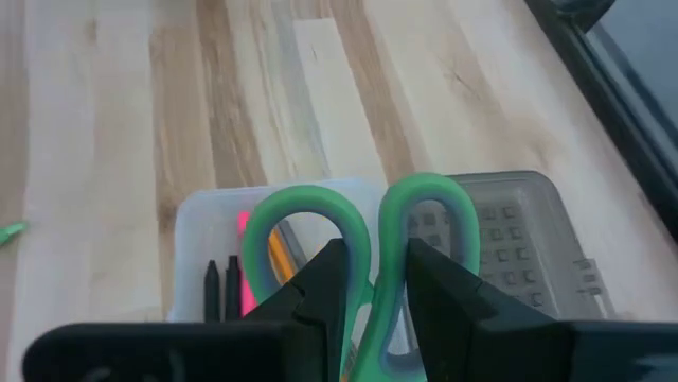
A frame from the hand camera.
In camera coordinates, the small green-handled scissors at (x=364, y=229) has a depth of 0.10 meters.
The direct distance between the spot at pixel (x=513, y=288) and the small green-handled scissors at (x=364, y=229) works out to 0.20 meters.
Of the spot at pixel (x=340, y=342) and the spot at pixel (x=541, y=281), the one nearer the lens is the spot at pixel (x=340, y=342).
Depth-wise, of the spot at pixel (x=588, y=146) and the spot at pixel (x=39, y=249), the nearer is the spot at pixel (x=39, y=249).
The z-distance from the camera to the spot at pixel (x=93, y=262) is 0.23 meters.
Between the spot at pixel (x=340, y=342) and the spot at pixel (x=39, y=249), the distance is 0.25 meters.
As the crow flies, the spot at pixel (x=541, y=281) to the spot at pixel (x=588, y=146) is 0.15 meters.
